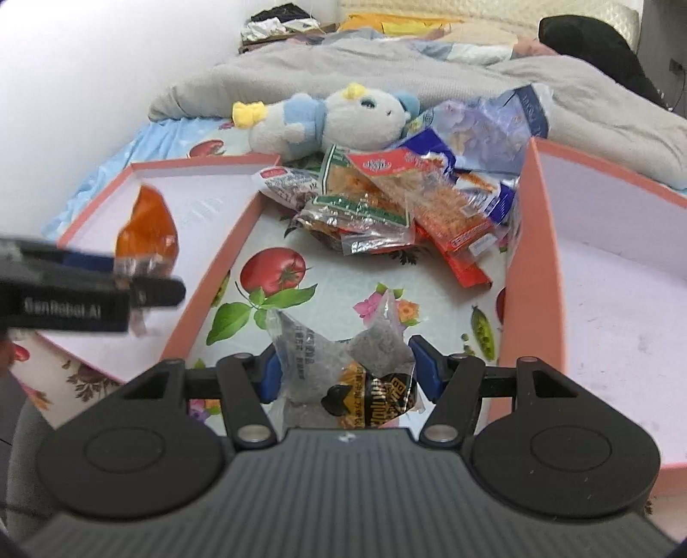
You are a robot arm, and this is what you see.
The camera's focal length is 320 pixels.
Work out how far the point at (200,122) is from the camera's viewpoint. roughly 627 millimetres
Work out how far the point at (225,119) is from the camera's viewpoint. roughly 621 millimetres
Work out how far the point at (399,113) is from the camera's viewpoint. roughly 414 millimetres
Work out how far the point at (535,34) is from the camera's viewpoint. roughly 1162 millimetres
